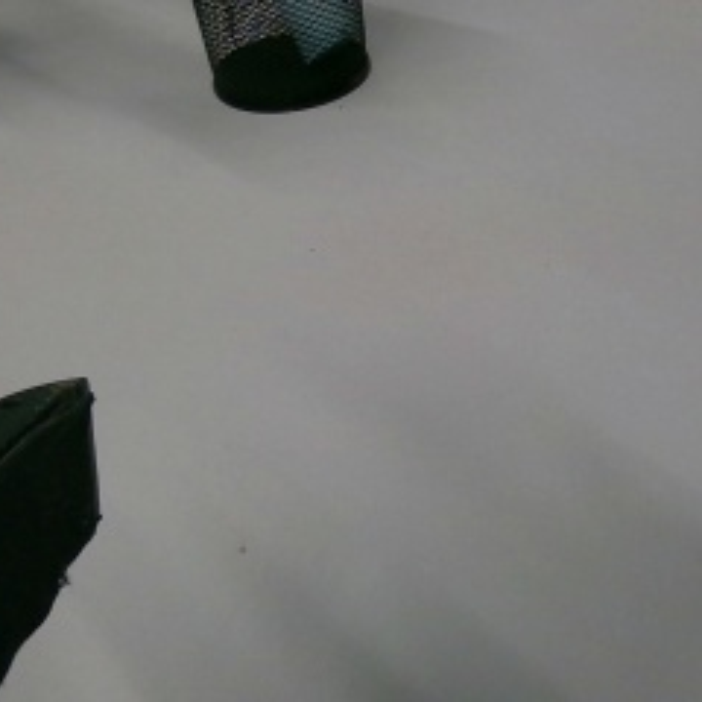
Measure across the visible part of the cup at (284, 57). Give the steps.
Physical span ≈ 7.8 cm
Endpoints: (209, 57), (367, 57)
Apparent span = 367 − 209 = 158 px
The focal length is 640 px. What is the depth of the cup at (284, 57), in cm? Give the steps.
Depth = focal length × physical span ÷ apparent span = 640 × 7.8 ÷ 158 = 31.6 cm
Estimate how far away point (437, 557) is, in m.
0.15
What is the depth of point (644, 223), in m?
0.22
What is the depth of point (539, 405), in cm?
17.7
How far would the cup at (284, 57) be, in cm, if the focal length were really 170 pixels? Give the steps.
Depth = focal length × physical span ÷ apparent span = 170 × 7.8 ÷ 158 = 8.4 cm
